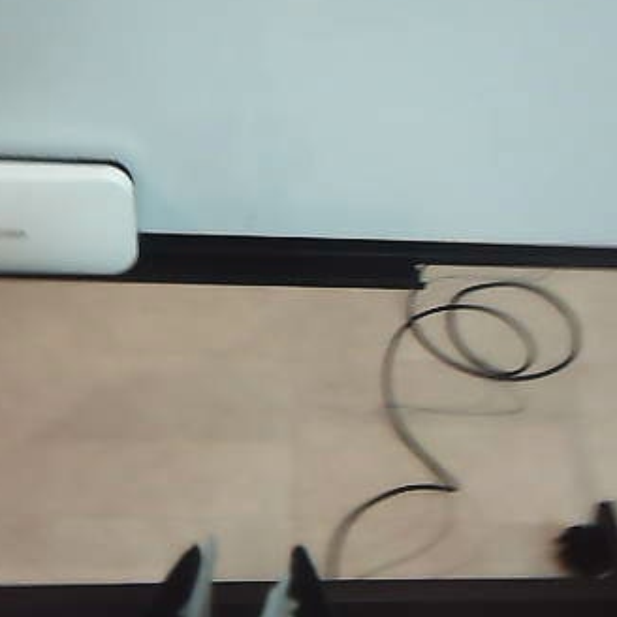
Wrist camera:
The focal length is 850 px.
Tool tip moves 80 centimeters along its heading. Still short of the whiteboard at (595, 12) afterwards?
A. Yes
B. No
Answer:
B
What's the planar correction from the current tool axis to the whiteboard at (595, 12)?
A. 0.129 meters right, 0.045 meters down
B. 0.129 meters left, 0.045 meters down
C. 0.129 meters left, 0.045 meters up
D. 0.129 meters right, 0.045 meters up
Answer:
A
